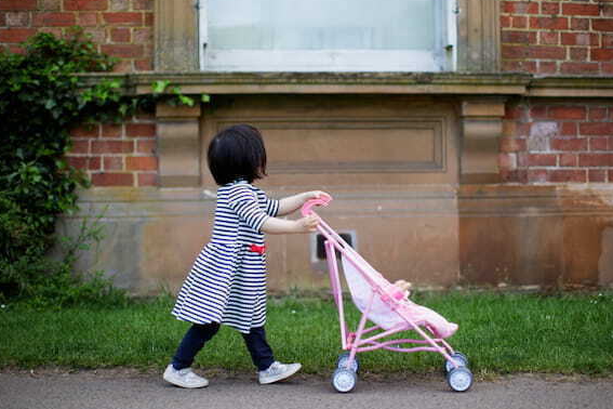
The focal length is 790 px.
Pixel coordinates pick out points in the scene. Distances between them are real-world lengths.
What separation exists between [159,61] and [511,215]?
10.2 ft

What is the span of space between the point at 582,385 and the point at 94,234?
3814mm

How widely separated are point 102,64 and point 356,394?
371 centimetres

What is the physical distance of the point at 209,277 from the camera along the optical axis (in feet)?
12.7

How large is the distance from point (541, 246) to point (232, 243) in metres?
3.46

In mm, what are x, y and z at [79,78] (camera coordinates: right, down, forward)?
(-1760, -977, 6166)

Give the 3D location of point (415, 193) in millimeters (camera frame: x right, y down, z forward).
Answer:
(893, -93, 6413)

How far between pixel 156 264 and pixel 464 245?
2493 millimetres

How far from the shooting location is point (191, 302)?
385 cm

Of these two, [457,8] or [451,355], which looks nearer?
[451,355]

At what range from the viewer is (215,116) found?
6.34 meters

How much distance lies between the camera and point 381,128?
642cm

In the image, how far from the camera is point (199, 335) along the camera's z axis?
391 cm

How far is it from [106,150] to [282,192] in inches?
56.8

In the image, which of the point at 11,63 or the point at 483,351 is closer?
the point at 483,351

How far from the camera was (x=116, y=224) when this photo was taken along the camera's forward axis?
627 cm

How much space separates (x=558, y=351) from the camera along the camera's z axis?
436 cm

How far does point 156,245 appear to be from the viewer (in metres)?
6.28

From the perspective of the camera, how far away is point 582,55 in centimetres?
657

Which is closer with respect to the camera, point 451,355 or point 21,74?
point 451,355

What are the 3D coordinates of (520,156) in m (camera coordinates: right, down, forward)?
(1.80, -0.40, 6.56)
